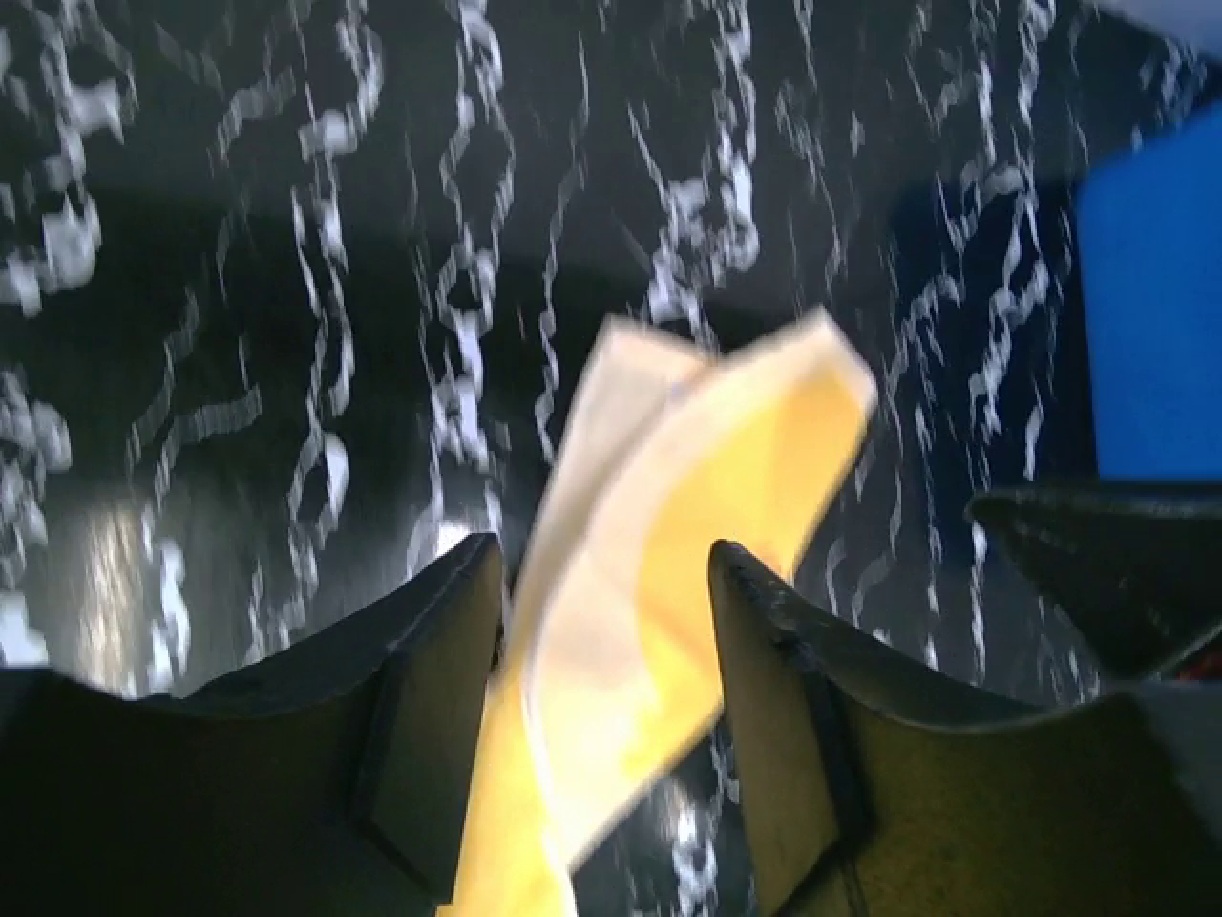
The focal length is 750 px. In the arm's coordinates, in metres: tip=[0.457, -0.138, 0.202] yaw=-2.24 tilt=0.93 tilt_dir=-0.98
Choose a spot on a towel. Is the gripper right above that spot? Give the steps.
Towel: at (736, 449)
Spot straight below the gripper: (440, 509)
Gap right in the image ≈ 0.147 m
Gap up in the image ≈ 0.028 m
Image right, in the arm's axes = (cos(yaw), sin(yaw)) = (cos(-2.24), sin(-2.24)) = (-0.620, -0.784)
Image up, in the arm's axes = (-sin(yaw), cos(yaw)) = (0.784, -0.620)
Move = gap right * image right + gap up * image up = 0.147 * (-0.620, -0.784) + 0.028 * (0.784, -0.620) = (-0.069, -0.133) m
Goal = tip + move = (0.457, -0.138) + (-0.069, -0.133) = (0.388, -0.271) m
Length of the move = sqrt((-0.069)^2 + (-0.133)^2) = 0.150 m
Lined up (within 0.02 m)? 0.150 >= 0.02, so no
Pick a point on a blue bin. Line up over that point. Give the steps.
Blue bin: at (1148, 205)
Spot straight below the gripper: (440, 509)
Gap right in the image ≈ 0.382 m
Gap up in the image ≈ 0.170 m
Image right, in the arm's axes = (cos(yaw), sin(yaw)) = (cos(-2.24), sin(-2.24)) = (-0.620, -0.784)
Image up, in the arm's axes = (-sin(yaw), cos(yaw)) = (0.784, -0.620)
Move = gap right * image right + gap up * image up = 0.382 * (-0.620, -0.784) + 0.170 * (0.784, -0.620) = (-0.104, -0.405) m
Goal = tip + move = (0.457, -0.138) + (-0.104, -0.405) = (0.353, -0.543) m
Length of the move = sqrt((-0.104)^2 + (-0.405)^2) = 0.418 m
Lined up already (within 0.02 m)? 0.418 >= 0.02, so no
